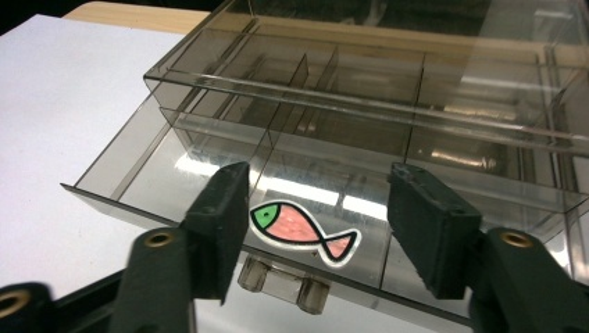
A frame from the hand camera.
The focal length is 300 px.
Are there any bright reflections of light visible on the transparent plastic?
Yes, several bright reflections
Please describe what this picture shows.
The picture shows a dark gripper positioned before a smoky transparent plastic box with compartments, which bears a pink and green fish sticker and rests on a white surface.
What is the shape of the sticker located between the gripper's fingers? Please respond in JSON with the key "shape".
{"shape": "fish"}
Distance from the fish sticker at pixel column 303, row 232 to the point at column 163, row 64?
12.8 cm
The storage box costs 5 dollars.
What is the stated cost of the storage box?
5 dollars
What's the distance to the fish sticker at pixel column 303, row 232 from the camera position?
13.7 cm
